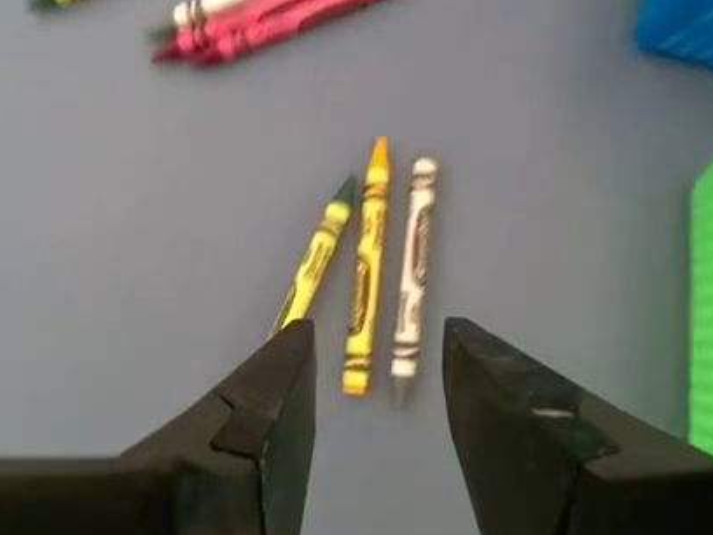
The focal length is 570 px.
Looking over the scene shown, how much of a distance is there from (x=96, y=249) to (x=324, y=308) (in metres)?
0.088

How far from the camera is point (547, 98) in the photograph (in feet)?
0.709

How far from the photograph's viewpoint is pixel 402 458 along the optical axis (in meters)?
0.199

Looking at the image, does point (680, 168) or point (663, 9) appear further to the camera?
point (680, 168)

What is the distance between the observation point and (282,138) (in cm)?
21.3

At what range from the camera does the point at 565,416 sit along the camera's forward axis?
0.068 meters

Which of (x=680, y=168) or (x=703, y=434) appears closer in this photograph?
(x=703, y=434)

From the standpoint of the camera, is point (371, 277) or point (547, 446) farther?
point (371, 277)

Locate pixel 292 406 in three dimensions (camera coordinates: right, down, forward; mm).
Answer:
(-9, 18, 75)

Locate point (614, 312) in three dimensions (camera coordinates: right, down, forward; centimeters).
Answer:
(9.1, 1.6, 20.6)

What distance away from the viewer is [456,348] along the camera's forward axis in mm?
99

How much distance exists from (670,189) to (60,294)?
22.8cm

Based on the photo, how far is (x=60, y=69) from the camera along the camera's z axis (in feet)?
0.706

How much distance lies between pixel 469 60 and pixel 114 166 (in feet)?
0.464

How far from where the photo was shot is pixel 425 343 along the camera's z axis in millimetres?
204

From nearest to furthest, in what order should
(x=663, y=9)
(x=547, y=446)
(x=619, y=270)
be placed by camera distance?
(x=547, y=446) < (x=663, y=9) < (x=619, y=270)

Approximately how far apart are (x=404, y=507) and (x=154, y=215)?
138 millimetres

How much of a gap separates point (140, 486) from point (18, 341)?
0.201m

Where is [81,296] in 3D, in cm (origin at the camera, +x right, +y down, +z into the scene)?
(-10.2, 1.1, 20.4)

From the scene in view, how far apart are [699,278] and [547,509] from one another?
162 millimetres

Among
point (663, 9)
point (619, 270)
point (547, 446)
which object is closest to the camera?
point (547, 446)

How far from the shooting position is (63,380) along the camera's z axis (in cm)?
20.0

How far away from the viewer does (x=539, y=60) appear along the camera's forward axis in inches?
8.58
